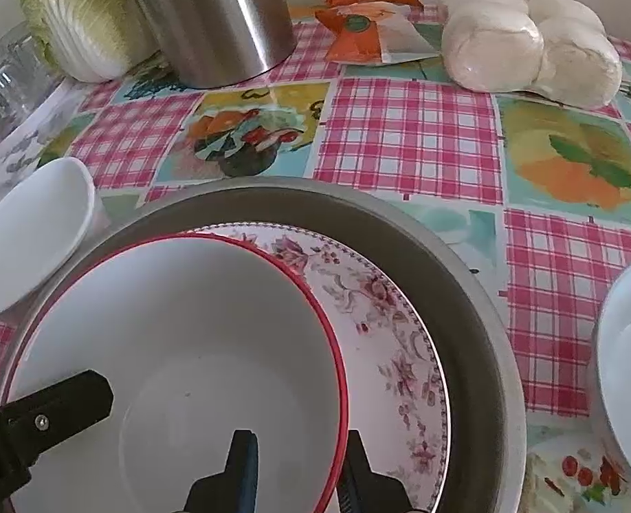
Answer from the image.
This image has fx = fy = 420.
Does pixel (30, 438) or the floral plate at (394, 357) sit farther from the camera?
the floral plate at (394, 357)
Say whether the orange packet at (360, 27) is located less than 200 mm from the camera that shot this.
no
How long would a straight line from the large metal pan at (475, 343) to the orange packet at (360, 27) be?
around 269 mm
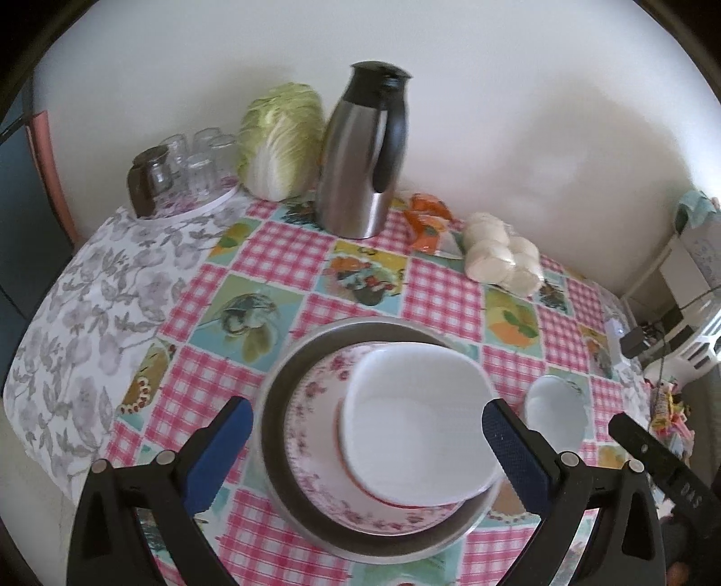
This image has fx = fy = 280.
Does the pink floral plate at (316, 419) or pixel (349, 121) sit farther from the camera?
pixel (349, 121)
Say whether the wide metal basin at (289, 383) is located less than 300 mm from the camera that shot this.
yes
How long would a straight line from the wide metal basin at (289, 383) to pixel (293, 370) be?
around 13 mm
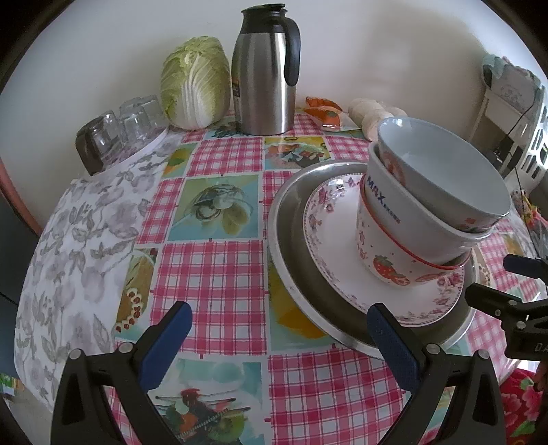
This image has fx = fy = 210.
Does the steel thermos jug at (264, 68) or the strawberry bowl at (380, 260) sit farther from the camera?
the steel thermos jug
Say whether the cabbage at (195, 82) is located less than 200 mm from the camera that shot this.
no
How long would a straight line from the white bowl at (404, 219) to the steel thermos jug at (264, 68) be?
around 339 mm
